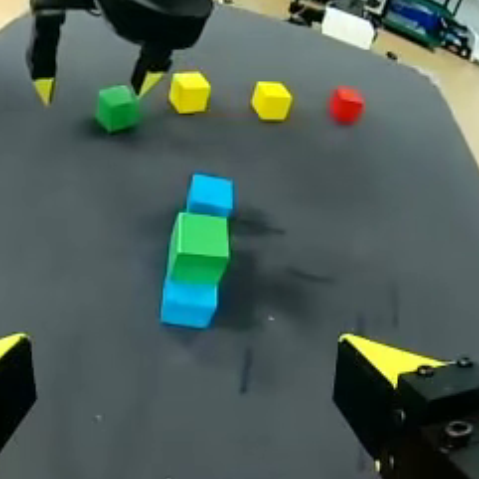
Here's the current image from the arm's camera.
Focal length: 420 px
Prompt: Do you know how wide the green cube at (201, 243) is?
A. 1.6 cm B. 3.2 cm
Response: B. 3.2 cm

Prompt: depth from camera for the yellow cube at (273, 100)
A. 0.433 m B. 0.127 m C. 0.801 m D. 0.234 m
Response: A. 0.433 m

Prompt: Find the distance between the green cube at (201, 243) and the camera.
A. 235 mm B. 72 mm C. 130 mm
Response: A. 235 mm

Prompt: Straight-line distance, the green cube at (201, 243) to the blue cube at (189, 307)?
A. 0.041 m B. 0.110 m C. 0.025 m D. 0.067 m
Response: A. 0.041 m

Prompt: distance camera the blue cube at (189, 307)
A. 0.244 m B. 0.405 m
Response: A. 0.244 m

